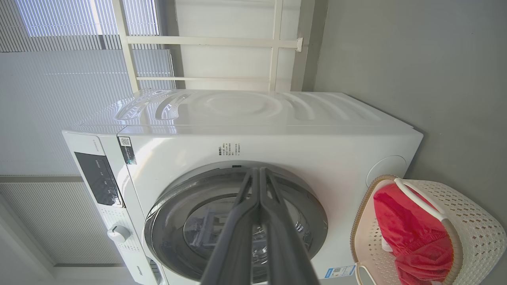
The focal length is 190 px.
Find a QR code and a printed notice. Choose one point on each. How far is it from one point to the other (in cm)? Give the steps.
QR code: pixel (124, 139), depth ~ 38.6 cm
Printed notice: pixel (229, 149), depth ~ 41.9 cm
Offset in the image plane ~ 21.2 cm
Depth offset = 41.9 - 38.6 = 3.3 cm
Total distance = sqrt(offset in the image plane**2 + depth offset**2) = sqrt(21.2**2 + 3.3**2) = 21.5 cm
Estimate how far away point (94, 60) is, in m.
1.061
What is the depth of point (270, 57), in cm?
112.9
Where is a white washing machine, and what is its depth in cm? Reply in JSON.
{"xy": [166, 149], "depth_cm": 40.8}
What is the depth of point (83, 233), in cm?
159.2
